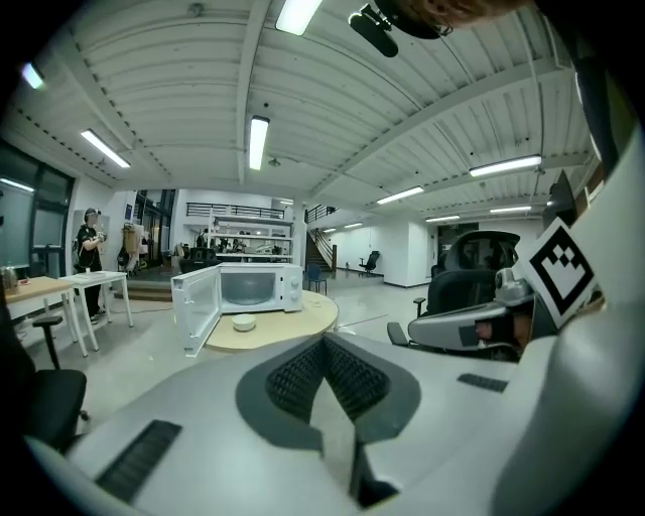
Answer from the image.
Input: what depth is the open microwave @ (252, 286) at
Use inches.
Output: 30.7 inches
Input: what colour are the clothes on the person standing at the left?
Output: black
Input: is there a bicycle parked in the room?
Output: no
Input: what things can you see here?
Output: microwave, bowl, tables, office chairs, a person, stairs, ceiling lights
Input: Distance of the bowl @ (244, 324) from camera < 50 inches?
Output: yes
